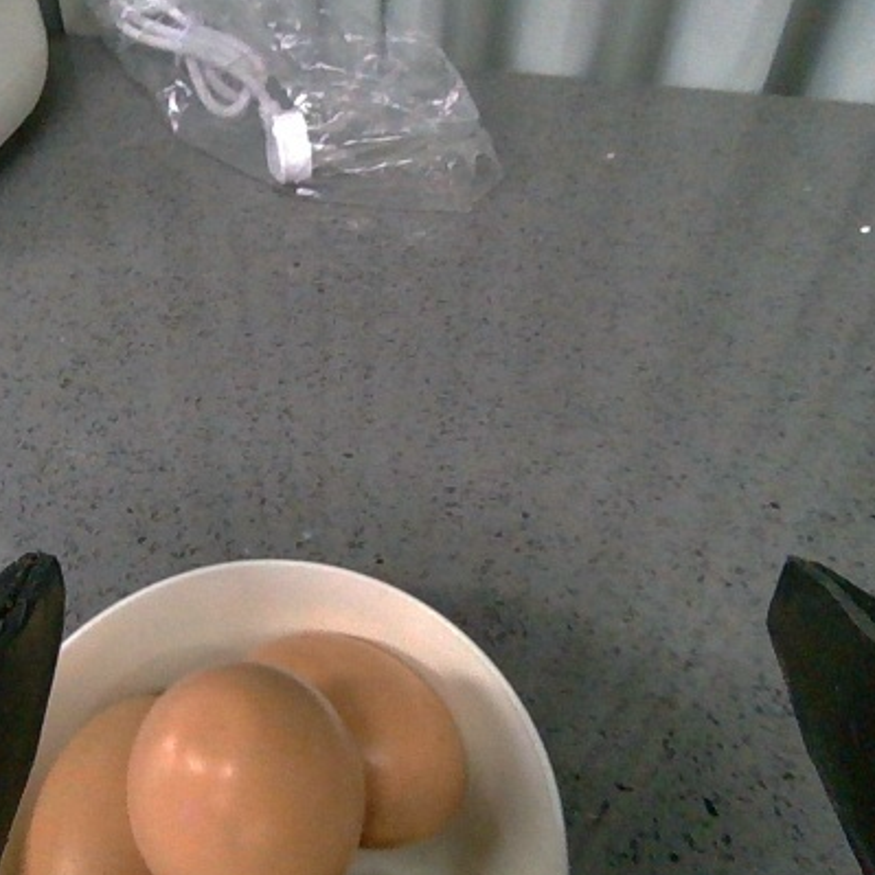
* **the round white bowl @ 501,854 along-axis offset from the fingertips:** 30 mm.
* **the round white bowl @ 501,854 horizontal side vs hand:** Right.
